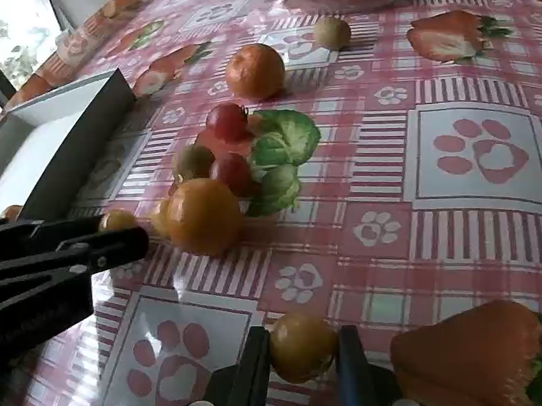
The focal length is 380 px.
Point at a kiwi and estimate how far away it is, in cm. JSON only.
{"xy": [196, 159], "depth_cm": 18.5}
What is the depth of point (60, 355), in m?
0.170
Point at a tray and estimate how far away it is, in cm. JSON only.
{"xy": [36, 156], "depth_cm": 29.7}
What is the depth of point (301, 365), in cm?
10.7
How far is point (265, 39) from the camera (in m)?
0.287
